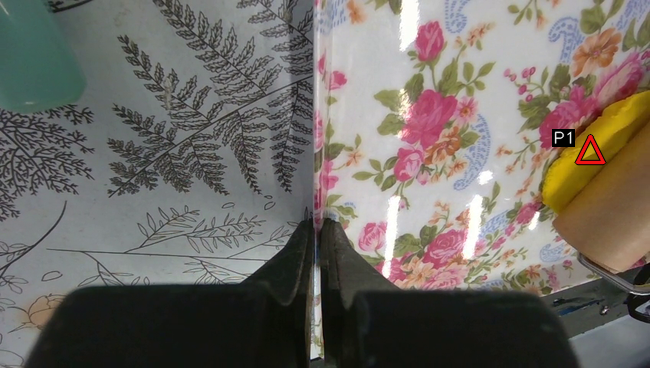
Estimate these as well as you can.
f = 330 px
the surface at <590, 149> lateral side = right
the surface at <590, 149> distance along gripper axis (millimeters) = 42
